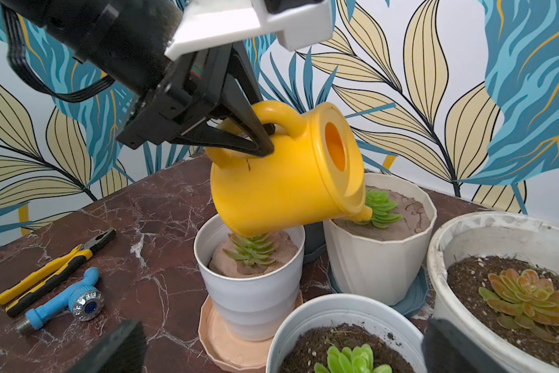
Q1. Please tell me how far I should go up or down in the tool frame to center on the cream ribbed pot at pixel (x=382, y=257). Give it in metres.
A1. Down 0.138 m.

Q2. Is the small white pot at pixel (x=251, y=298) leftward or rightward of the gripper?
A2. Left.

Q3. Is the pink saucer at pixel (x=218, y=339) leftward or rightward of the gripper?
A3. Left.

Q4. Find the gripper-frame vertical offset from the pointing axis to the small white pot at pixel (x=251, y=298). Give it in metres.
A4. Down 0.162 m.

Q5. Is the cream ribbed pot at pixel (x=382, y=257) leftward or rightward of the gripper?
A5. Right.

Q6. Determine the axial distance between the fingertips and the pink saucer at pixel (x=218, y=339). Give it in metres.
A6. 0.178 m.

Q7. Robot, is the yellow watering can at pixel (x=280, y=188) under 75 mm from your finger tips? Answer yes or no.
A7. No.

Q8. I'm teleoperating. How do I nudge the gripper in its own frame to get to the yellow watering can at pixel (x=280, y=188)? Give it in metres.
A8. Left 0.003 m / down 0.036 m / forward 0.146 m.

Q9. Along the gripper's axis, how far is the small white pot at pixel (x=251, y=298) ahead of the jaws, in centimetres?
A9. 15.3 cm.

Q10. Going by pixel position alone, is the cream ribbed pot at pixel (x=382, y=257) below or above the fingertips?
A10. Above.

